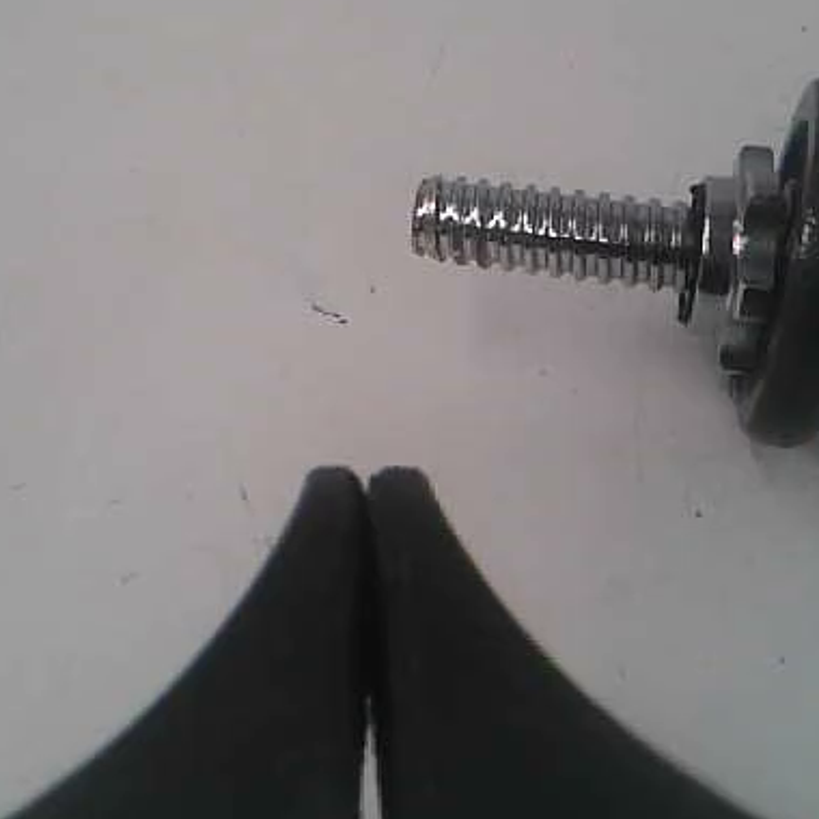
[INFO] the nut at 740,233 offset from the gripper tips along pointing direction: 11.8 centimetres
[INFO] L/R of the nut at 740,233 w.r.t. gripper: Right
